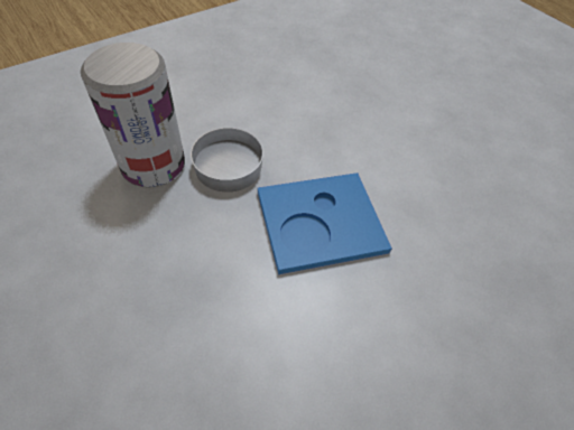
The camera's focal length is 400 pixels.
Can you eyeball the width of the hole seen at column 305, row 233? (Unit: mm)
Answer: 48 mm
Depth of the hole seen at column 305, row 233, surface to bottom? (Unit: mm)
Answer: 5 mm
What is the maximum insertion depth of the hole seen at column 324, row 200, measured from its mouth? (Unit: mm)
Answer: 7 mm
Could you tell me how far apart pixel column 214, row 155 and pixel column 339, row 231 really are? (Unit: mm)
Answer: 158 mm
